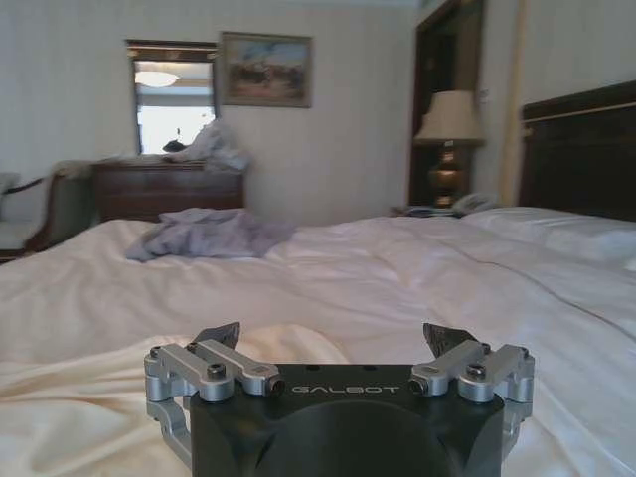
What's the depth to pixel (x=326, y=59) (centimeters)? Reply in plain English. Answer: Seen from the camera, pixel (x=326, y=59) lies at a depth of 338 centimeters.
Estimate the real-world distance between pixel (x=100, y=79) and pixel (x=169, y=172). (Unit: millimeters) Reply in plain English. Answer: A string stretched from pixel (x=100, y=79) to pixel (x=169, y=172) would measure 1036 millimeters.
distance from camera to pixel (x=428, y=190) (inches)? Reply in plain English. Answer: The distance between the lens and pixel (x=428, y=190) is 138 inches.
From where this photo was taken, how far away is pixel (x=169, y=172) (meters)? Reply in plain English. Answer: Along the camera's viewing axis, pixel (x=169, y=172) is 2.96 meters out.
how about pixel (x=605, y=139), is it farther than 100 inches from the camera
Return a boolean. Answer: false
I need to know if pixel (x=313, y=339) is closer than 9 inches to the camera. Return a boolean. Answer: false
